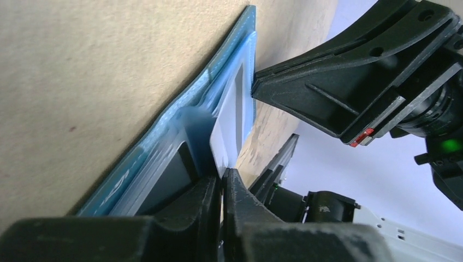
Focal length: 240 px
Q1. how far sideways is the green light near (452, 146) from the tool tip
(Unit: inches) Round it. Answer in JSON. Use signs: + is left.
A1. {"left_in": -8}

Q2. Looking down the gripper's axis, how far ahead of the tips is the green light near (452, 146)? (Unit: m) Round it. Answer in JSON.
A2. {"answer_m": 0.05}

